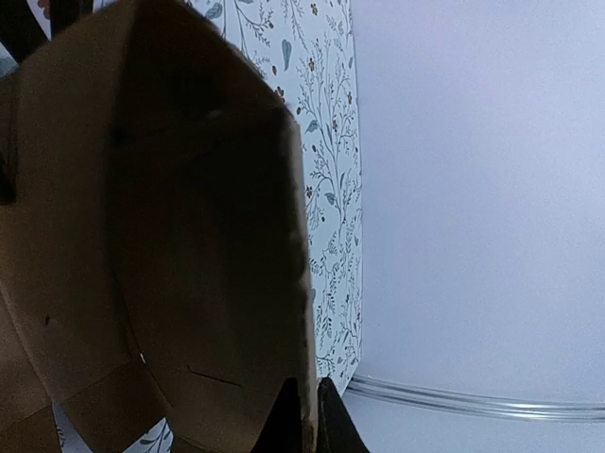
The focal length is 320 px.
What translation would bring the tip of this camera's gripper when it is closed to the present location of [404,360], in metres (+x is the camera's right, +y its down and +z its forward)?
(0.193, 0.211, 0.476)

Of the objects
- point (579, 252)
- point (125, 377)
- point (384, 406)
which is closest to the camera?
point (125, 377)

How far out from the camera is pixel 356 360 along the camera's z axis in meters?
0.59

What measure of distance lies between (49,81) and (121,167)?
46mm

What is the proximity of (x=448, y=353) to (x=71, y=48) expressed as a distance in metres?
0.63

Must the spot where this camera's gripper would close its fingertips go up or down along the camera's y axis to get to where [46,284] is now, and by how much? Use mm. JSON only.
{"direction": "up", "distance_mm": 27}

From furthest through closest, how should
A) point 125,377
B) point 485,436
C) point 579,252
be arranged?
point 485,436
point 579,252
point 125,377

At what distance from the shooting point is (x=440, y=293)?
0.50 metres

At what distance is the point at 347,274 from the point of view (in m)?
0.48

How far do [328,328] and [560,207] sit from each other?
1.268 ft

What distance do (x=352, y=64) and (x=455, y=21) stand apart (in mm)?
170

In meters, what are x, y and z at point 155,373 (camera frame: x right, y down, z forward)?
(-0.081, 0.081, 0.150)

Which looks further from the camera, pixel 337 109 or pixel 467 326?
pixel 467 326

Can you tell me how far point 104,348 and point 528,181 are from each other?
20.07 inches

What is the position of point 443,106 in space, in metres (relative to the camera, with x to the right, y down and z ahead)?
(0.201, -0.170, 0.412)

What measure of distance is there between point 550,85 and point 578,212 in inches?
7.48

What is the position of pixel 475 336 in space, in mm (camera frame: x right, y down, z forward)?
(302, 197, 489)

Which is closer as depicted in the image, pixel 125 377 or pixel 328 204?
pixel 125 377

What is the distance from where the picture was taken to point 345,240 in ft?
1.49

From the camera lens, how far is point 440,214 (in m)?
0.46

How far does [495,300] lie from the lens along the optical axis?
0.46 meters

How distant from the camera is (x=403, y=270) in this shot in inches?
20.36

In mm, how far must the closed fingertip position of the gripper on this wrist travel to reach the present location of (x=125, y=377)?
110

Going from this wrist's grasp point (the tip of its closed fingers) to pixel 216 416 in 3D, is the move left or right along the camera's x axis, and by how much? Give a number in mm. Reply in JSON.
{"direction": "left", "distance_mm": 45}

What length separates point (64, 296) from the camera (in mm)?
113

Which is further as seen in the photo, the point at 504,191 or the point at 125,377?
the point at 504,191

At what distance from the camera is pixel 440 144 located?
432 mm
